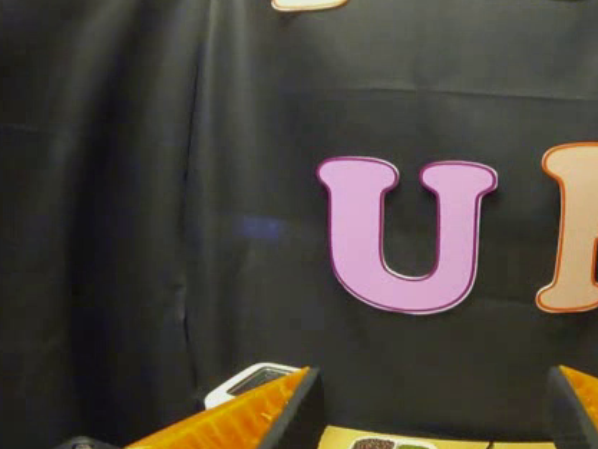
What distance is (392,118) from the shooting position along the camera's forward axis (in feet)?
2.437

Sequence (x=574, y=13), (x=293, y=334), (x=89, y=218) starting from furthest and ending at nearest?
(x=293, y=334) → (x=89, y=218) → (x=574, y=13)

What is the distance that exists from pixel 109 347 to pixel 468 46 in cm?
89.4

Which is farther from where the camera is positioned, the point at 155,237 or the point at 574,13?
the point at 155,237

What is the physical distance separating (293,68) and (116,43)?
1.168ft

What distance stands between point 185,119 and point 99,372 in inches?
23.65

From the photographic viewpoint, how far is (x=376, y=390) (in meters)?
0.812

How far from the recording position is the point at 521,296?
0.660m

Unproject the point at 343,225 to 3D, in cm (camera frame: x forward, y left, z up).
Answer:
(79.9, -7.7, -0.3)

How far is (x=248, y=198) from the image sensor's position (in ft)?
2.943

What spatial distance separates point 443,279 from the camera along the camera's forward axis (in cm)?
72.0

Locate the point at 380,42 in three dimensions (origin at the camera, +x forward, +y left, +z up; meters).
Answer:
(0.753, -0.134, 0.370)

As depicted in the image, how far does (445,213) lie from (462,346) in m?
0.264

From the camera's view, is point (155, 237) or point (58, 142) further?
point (155, 237)

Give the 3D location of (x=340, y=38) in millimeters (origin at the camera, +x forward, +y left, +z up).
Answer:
(794, -63, 393)

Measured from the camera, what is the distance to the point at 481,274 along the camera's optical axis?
0.687 meters

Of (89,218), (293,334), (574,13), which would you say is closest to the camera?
(574,13)

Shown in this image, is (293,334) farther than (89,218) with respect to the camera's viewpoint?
Yes

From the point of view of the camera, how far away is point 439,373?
75.0 cm

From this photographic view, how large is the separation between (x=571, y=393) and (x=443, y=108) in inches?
25.99

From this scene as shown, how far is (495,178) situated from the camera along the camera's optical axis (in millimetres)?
657

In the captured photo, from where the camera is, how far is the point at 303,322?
861mm

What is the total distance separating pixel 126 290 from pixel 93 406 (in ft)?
0.878
